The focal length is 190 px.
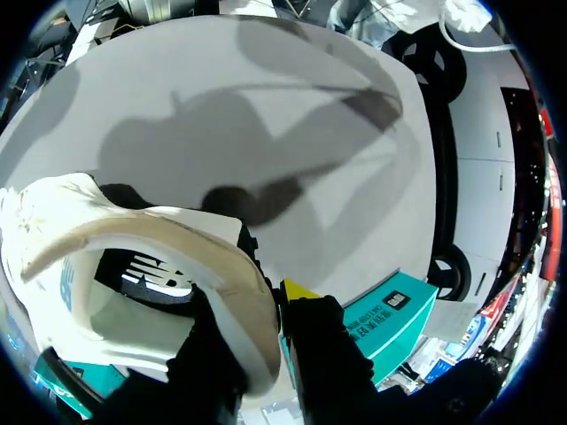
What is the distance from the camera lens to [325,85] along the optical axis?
0.268m

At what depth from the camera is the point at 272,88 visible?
0.237 metres

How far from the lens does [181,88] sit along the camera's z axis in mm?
190

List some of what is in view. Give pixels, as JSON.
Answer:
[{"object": "insole", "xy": [162, 277]}, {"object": "heel collar", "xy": [252, 311]}]

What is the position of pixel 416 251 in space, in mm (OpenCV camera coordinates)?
(436, 125, 462)

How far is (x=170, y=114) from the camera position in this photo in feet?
0.631

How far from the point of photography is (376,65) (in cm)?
31.1

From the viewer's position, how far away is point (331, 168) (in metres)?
0.293

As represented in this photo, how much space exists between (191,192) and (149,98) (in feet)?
0.499

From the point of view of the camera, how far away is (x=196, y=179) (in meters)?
0.220

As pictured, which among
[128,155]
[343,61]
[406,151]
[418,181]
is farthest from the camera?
[418,181]

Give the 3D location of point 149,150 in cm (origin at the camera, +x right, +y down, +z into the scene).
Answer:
(-16.5, -7.9, 19.0)

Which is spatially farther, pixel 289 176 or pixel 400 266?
pixel 400 266

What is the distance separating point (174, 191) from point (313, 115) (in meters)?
0.233

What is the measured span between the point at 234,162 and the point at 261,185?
49mm

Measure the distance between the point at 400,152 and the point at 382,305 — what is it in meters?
0.356

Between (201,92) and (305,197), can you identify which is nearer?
(201,92)

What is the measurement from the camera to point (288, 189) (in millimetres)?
269
